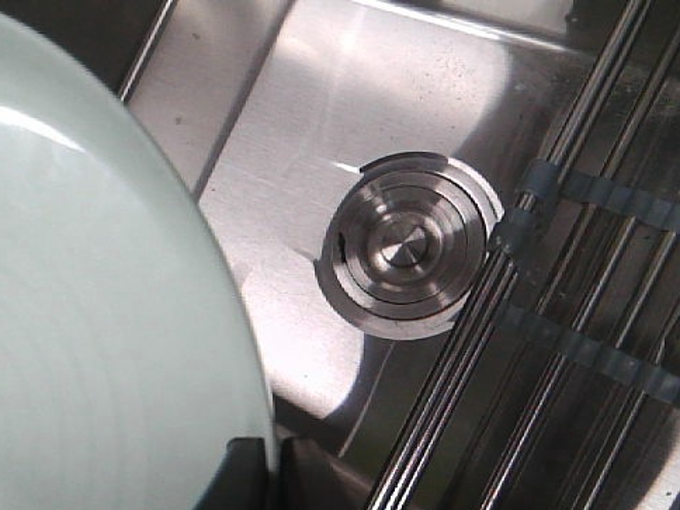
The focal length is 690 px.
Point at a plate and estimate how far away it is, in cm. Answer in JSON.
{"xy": [44, 371], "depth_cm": 14.2}
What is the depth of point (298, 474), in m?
0.101
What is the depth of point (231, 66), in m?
0.568
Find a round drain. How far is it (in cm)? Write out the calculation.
Position in the image: (403, 253)
Endpoints: (364, 329), (447, 157)
Apparent size = √((447 - 364)² + (329 - 157)²) = 191 px
True size ≈ 13.9 cm
Distance from the camera = focal length · true size / apparent size = 690 · 13.9 / 191 = 50.2 cm
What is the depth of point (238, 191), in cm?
55.1
